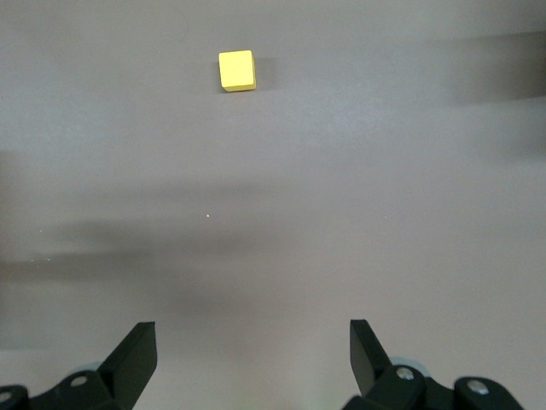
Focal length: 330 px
For the fingers to point straight at the yellow block, how much horizontal and vertical travel is needed, in millimeters? Left 42 mm / up 217 mm.
How far past the fingertips, in the pointing direction, is the yellow block, in millimeters? Around 359 mm.
